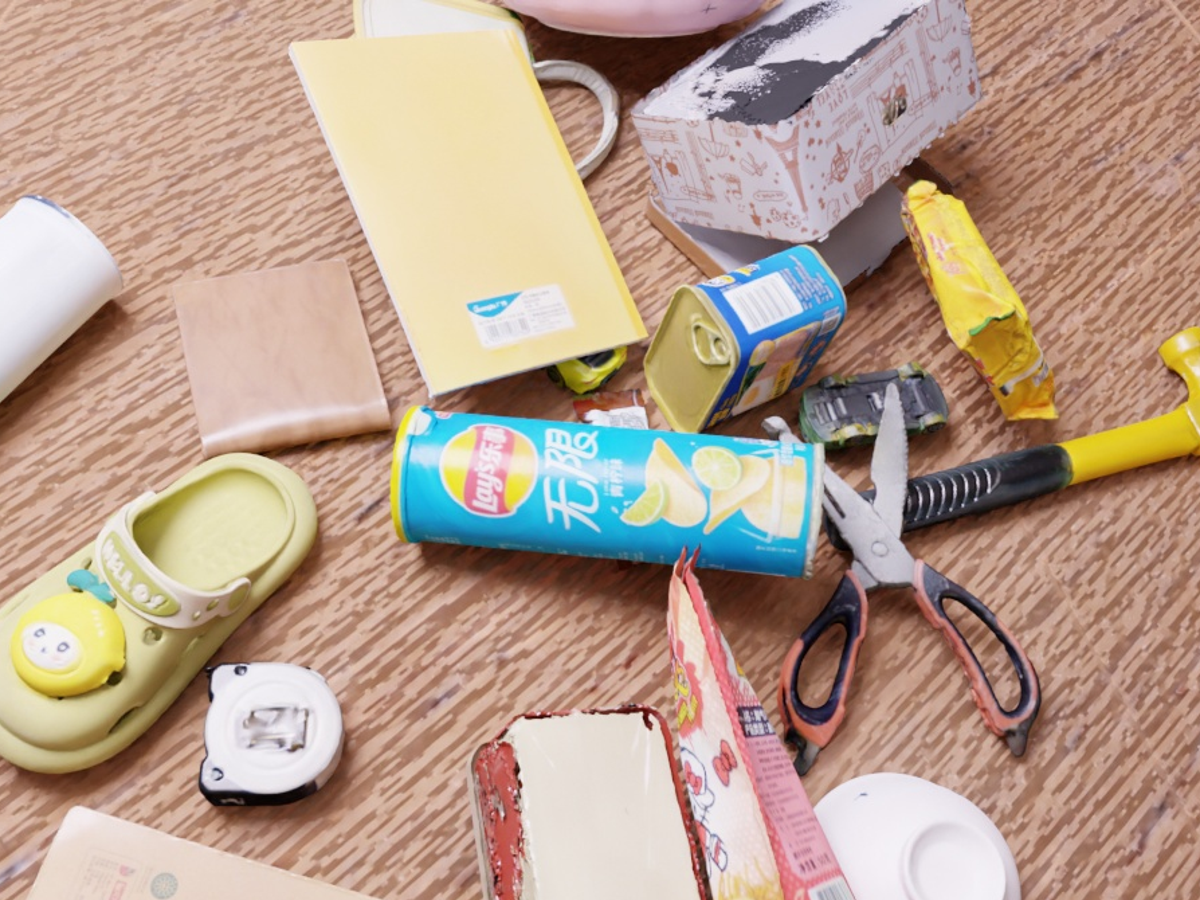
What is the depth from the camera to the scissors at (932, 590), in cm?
66.2
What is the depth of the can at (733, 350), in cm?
69.0
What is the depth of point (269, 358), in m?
0.671
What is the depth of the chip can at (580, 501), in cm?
62.5
